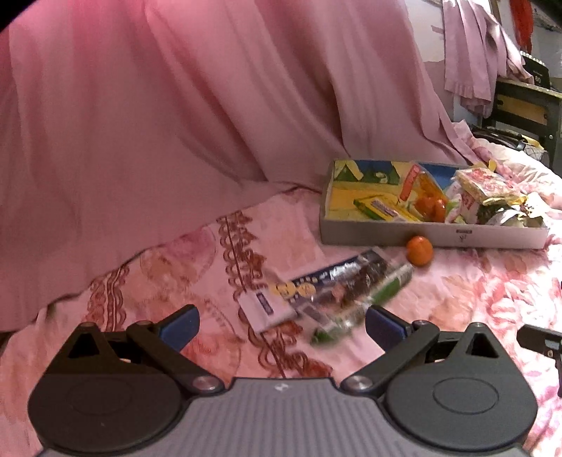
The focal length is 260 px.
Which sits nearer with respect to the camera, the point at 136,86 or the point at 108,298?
the point at 108,298

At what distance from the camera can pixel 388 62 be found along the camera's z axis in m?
0.465

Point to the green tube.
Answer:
[373,299]

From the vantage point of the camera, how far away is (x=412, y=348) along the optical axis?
0.072 meters

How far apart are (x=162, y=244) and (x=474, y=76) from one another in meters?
0.975

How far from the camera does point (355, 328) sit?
21.5cm

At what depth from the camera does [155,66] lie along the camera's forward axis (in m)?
0.329

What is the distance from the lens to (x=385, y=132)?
0.552 meters

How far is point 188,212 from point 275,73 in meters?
0.303

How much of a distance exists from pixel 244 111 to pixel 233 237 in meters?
0.226

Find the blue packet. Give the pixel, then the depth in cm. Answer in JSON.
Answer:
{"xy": [316, 292], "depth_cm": 23.7}

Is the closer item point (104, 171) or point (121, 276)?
point (121, 276)

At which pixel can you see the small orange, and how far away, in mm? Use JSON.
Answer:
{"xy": [420, 250], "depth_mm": 266}

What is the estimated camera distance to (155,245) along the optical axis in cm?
31.9

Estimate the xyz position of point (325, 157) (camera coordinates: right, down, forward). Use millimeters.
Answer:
(90, -188, 536)

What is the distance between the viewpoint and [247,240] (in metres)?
0.327

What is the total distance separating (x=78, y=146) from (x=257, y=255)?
35.5cm

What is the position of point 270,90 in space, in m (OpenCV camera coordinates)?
(-0.025, -0.286, 0.423)

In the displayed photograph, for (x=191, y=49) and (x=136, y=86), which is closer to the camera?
(x=191, y=49)

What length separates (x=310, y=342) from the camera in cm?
20.5
